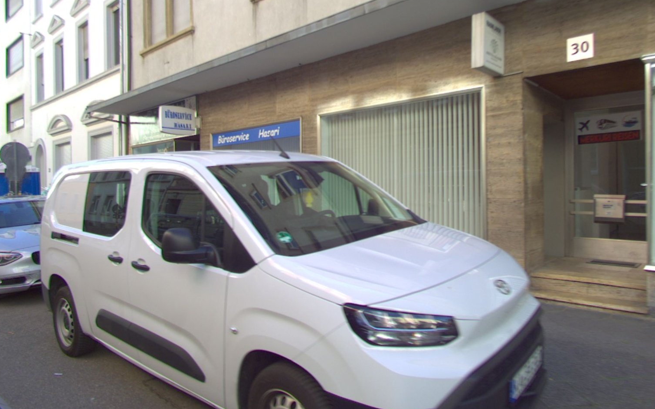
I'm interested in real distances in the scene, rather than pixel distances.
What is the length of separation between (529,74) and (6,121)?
83.9ft

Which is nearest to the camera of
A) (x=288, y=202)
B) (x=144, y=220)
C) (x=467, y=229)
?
(x=288, y=202)

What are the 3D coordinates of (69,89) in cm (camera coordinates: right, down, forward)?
(-955, -417, 1604)

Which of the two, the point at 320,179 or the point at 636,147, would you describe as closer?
the point at 320,179

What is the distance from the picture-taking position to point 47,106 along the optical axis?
17.9 metres

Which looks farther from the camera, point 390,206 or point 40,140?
point 40,140

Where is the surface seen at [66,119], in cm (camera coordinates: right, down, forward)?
(-968, -307, 1612)

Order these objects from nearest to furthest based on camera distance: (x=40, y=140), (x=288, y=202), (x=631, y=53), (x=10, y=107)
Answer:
1. (x=288, y=202)
2. (x=631, y=53)
3. (x=40, y=140)
4. (x=10, y=107)

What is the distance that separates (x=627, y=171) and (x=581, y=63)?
6638 mm

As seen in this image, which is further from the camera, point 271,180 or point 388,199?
point 388,199

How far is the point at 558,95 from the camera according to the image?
252 inches

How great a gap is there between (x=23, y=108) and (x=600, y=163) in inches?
901

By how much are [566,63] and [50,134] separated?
60.7 ft

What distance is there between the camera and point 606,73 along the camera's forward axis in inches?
233

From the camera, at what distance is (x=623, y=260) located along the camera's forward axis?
5932mm

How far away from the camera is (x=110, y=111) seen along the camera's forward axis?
39.1ft

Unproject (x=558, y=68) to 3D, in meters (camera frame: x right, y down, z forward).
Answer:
(2.65, -1.52, 4.85)

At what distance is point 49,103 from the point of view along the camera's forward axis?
17586 millimetres

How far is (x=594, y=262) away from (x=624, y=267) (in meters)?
0.36

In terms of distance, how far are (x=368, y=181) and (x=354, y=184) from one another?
144 mm

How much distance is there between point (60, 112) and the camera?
16.8 m

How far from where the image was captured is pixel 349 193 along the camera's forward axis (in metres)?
3.04

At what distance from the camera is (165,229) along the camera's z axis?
5226 mm
